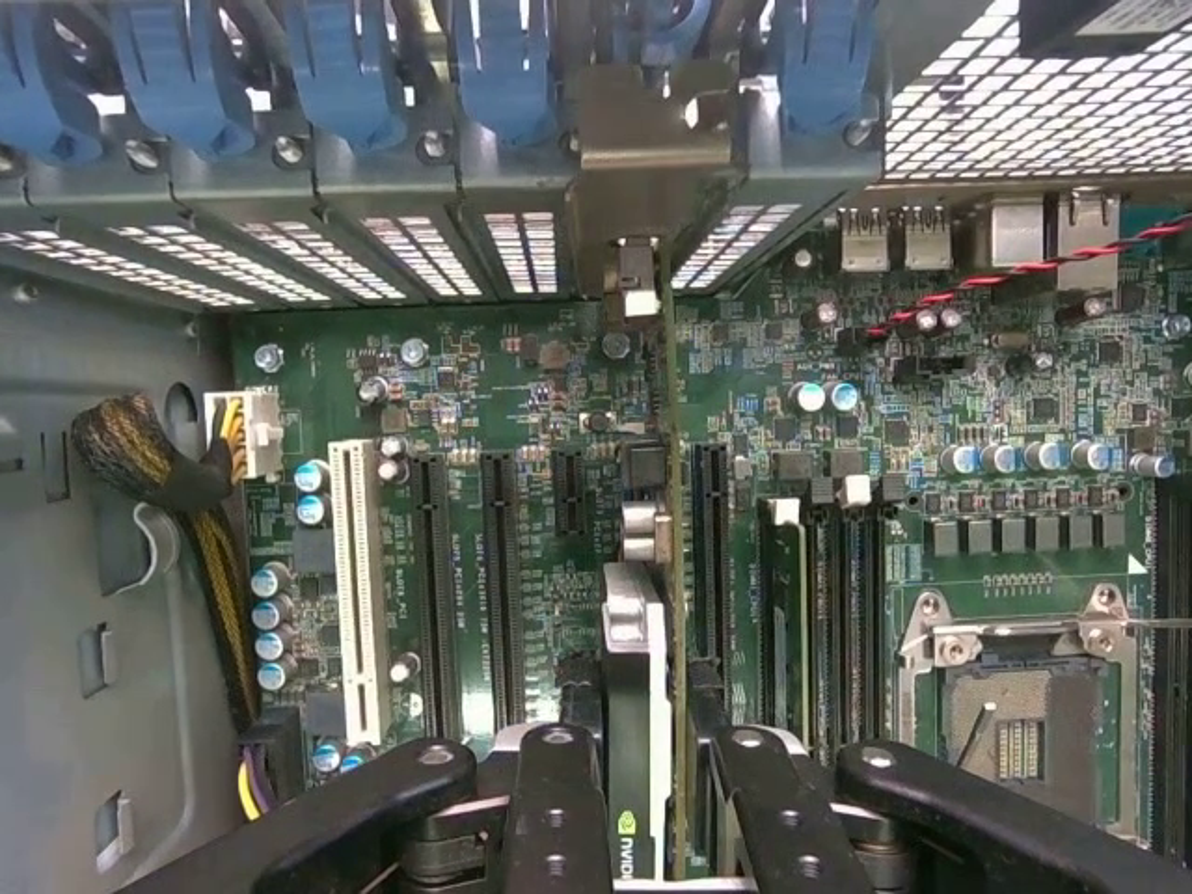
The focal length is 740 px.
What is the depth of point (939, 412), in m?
0.219
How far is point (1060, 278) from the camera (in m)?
0.187
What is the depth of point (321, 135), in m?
0.102
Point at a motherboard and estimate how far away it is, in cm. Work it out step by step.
Location: (921, 503)
Opposite edges: (248, 505), (1158, 544)
Span in pixels = sqrt((1158 - 248)^2 + (544 - 505)^2) = 911 px
Actual span: about 27.5 cm
Distance from the camera = focal length * actual span / span in pixels = 740 * 27.5 / 911 = 22.3 cm
